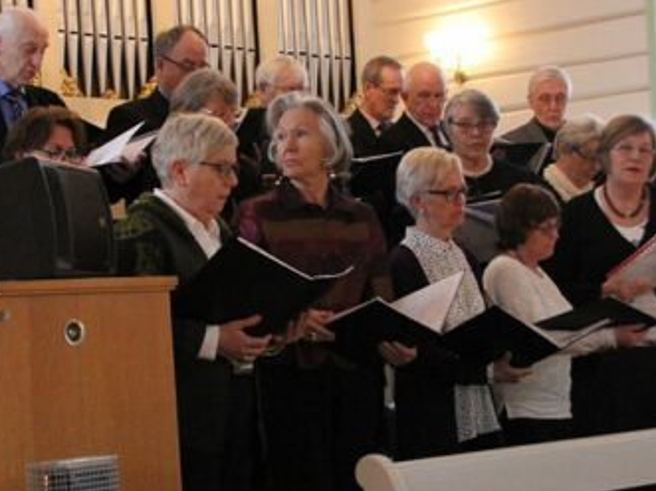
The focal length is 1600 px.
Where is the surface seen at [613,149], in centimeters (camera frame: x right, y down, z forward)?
(83, -28, 468)

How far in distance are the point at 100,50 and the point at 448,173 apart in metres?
2.81

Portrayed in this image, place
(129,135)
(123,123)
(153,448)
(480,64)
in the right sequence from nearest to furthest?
(153,448), (129,135), (123,123), (480,64)

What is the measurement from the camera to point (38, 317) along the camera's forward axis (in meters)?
3.06

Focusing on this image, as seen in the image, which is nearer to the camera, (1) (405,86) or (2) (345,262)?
(2) (345,262)

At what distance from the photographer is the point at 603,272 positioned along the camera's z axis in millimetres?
4611

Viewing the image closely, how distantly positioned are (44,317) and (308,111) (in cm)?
123

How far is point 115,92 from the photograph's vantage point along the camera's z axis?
21.9 ft

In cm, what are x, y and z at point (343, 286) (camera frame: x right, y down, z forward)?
(4, 10, 398)

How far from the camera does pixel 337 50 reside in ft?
25.6

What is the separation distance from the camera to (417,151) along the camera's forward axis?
14.1 feet

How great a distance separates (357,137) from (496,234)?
142cm

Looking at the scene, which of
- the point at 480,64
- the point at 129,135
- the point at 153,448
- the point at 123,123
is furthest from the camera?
the point at 480,64

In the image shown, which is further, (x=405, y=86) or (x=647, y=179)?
(x=405, y=86)

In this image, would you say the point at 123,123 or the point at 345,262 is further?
the point at 123,123

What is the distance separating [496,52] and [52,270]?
7200 mm

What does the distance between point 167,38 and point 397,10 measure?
5487mm

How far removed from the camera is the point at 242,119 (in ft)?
17.1

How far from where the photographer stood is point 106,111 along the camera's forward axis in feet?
21.6

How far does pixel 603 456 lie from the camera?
3195 millimetres

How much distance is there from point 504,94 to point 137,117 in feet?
16.7

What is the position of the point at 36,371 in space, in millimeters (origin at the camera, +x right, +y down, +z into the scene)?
(-559, 241, 3046)

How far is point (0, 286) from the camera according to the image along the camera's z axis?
3.00m
